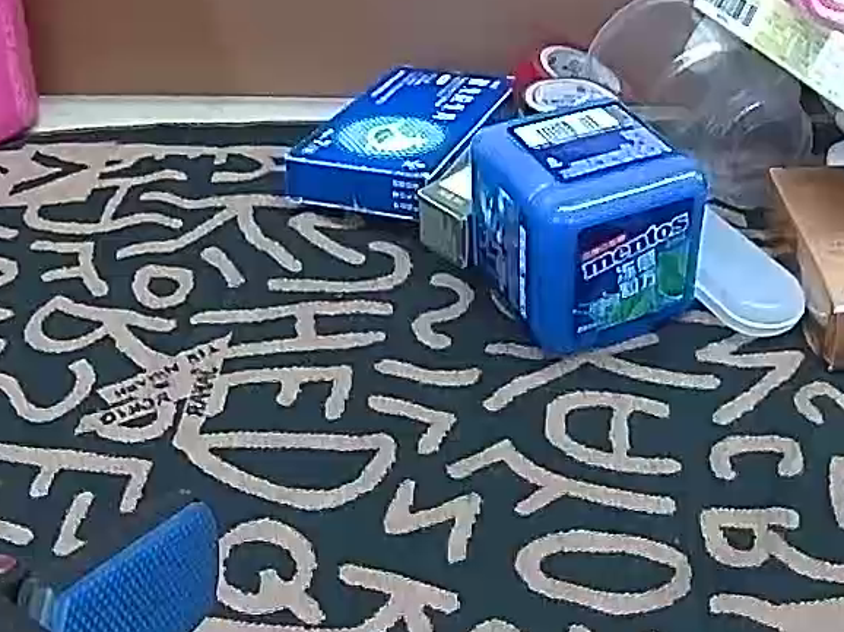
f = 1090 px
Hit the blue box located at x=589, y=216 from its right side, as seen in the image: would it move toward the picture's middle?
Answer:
Yes
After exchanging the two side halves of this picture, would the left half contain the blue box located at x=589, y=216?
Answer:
Yes
